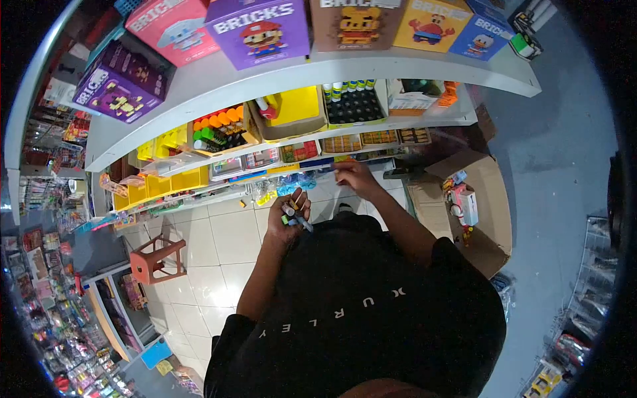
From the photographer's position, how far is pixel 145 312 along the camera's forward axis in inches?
60.77

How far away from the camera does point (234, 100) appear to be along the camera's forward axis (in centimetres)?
19.5

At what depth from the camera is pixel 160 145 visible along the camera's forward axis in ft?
1.15

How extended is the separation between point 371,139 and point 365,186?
0.898ft

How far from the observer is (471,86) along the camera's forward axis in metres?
0.38

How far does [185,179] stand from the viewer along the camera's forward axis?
74.6 centimetres

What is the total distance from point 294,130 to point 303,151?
11.25 inches

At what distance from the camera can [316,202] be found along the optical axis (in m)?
1.40

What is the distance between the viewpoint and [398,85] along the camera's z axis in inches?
11.36

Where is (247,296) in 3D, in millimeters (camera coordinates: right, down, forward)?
(-151, 221, 426)

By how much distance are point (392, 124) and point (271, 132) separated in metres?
0.28

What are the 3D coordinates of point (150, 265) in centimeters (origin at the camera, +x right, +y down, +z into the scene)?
(-156.7, 61.3, 145.1)

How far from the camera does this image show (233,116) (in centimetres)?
35.5

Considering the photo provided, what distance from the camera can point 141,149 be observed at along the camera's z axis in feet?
1.19

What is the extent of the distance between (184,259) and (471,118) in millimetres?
2080

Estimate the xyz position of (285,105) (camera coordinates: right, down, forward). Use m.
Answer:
(-0.059, -0.218, 0.419)

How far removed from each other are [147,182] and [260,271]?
0.71 meters
